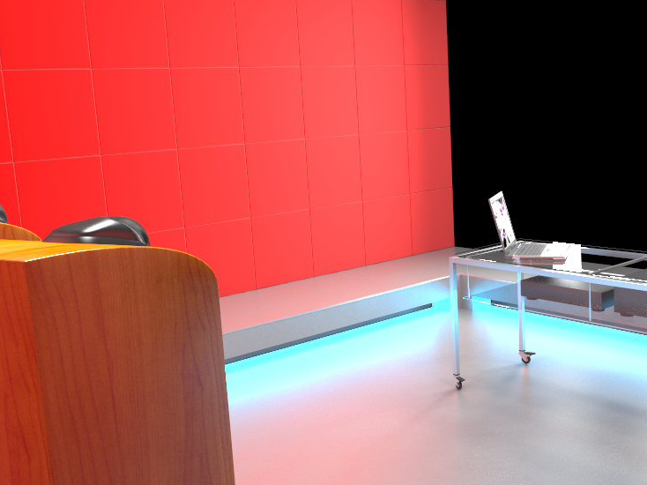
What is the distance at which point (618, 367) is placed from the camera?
4.10 metres

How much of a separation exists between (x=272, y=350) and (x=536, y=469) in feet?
6.95

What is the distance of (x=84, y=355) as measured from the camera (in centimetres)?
67

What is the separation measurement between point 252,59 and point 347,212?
4.39ft

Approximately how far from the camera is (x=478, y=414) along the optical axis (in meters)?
3.60

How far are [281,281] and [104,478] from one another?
4825 millimetres

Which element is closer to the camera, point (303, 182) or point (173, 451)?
point (173, 451)

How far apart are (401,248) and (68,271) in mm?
5617

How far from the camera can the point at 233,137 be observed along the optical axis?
204 inches

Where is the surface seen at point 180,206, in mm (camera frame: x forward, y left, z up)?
(4986, 911, 227)

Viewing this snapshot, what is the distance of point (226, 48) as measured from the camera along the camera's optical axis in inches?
200

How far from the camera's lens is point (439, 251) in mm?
6386

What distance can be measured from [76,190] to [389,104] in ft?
8.29

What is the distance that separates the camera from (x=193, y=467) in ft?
2.62

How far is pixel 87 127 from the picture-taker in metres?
4.58

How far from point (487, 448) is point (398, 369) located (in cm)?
112

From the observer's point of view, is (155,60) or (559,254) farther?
(155,60)

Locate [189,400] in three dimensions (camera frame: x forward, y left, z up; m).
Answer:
(0.79, 0.14, -0.16)

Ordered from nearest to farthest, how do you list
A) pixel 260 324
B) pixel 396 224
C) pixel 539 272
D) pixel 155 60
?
1. pixel 539 272
2. pixel 260 324
3. pixel 155 60
4. pixel 396 224

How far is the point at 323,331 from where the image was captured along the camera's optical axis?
4.77m

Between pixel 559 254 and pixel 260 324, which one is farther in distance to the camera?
pixel 260 324

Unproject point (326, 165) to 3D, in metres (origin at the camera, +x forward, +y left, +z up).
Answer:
(5.68, -0.02, 0.56)

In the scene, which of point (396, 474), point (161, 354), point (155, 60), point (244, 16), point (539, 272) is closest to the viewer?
point (161, 354)
